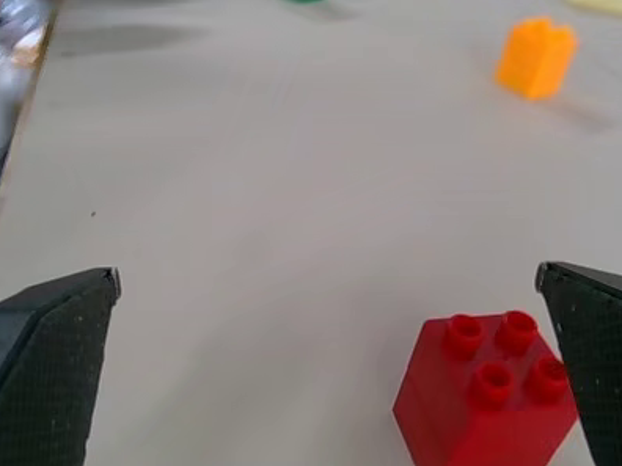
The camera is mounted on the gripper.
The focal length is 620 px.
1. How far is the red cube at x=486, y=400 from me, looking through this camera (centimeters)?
14.2
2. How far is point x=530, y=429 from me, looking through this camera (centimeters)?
14.7
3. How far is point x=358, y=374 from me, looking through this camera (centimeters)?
19.2
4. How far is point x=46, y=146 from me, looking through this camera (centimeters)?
26.8
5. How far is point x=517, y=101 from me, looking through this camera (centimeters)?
38.3
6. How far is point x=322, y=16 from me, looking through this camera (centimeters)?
46.5
